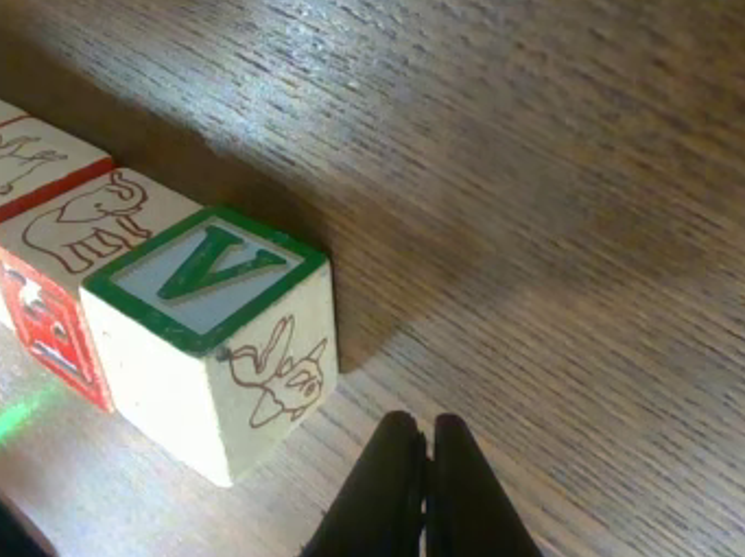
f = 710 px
Query: Scanning the image column by column from left to right, which do you reach first, the pale block @ [210, 306] or the elephant block @ [49, 245]?
Result: The elephant block
Query: If this shot were displayed mirrored, like a selfie preview, is the line drawing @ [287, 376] on the left or right of the elephant block @ [49, 245]?
Result: Left
Query: A scan reads the image's pixels row by row starting from the bottom. Which does it reach first, the line drawing or the elephant block @ [49, 245]?
Result: The line drawing
Query: If this photo were flipped top to bottom, which half would the pale block @ [210, 306] appear in, left or right?
Result: Left
Query: If the image is read out row by row starting from the top, is the line drawing reached after the elephant block @ [49, 245]?
Result: Yes
